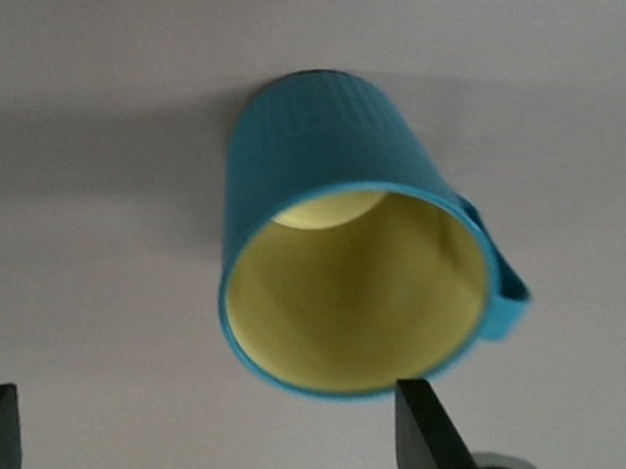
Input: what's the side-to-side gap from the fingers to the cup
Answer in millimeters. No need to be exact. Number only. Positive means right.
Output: 57
